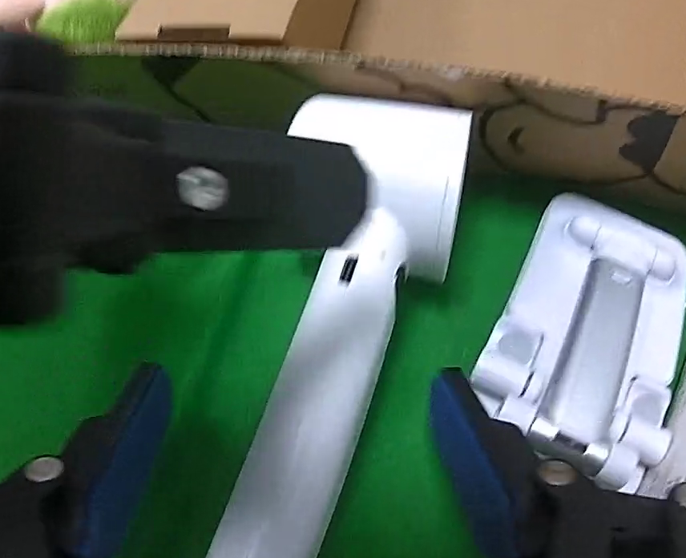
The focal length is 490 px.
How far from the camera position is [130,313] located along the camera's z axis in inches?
7.04

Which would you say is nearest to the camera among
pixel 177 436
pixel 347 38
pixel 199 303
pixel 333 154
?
pixel 333 154

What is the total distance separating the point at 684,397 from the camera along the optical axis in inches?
5.05

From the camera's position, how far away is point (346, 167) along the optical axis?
0.094 m

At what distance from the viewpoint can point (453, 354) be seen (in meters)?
0.159

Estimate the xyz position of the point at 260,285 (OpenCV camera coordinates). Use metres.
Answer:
(-0.031, 0.003, 0.181)

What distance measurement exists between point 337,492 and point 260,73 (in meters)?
0.138

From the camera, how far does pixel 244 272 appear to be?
185 mm

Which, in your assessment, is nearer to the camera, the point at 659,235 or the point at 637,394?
the point at 637,394

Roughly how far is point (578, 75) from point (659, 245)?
4.26 inches

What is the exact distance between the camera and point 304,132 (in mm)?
149

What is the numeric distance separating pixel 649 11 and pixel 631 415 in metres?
0.242

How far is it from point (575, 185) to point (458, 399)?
0.395ft

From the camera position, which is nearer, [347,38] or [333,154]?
[333,154]

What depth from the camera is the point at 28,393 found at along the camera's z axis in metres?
0.162

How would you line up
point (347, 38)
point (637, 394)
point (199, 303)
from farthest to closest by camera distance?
1. point (347, 38)
2. point (199, 303)
3. point (637, 394)

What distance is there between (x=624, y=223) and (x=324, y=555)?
0.151 meters

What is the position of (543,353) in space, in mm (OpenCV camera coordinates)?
(62, 24, 143)

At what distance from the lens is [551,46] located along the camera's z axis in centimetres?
22.1

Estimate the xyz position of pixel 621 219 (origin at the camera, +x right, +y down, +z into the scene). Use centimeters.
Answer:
(10.4, -2.0, 16.1)

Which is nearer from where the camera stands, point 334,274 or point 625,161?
point 334,274

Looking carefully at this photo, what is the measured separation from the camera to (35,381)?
16.5cm

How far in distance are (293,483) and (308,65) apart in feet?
0.421
